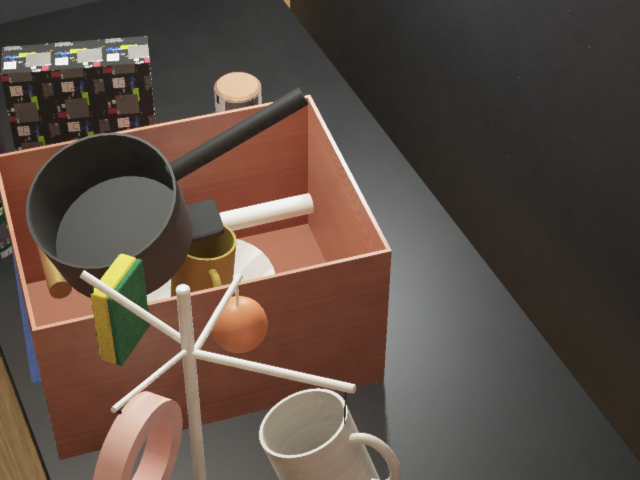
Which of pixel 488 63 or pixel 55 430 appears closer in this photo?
pixel 55 430

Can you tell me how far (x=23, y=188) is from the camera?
1.649m

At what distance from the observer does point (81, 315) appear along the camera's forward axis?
1715 millimetres

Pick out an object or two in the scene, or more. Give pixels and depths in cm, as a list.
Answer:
- mug [312, 429]: 127.9 cm
- sponge [117, 317]: 123.5 cm

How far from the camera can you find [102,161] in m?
1.556

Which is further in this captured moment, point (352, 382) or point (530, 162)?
point (530, 162)

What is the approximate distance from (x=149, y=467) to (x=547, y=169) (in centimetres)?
75.4

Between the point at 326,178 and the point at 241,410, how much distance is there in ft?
1.028

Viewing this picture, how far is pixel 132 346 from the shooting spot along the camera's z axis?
4.223 feet

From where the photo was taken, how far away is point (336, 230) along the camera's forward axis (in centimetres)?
169.6

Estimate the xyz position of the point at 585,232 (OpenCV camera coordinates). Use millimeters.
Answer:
(332, -9, 1673)

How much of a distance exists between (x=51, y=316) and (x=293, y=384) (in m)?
0.343

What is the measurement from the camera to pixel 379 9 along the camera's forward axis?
207.4cm

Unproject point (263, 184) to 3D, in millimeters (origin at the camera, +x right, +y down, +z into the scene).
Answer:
(-75, -73, 1770)

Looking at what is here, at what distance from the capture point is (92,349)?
1.447 metres

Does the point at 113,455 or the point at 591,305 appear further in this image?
the point at 591,305

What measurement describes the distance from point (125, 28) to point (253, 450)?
2.932 feet

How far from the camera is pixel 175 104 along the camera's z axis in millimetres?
2042
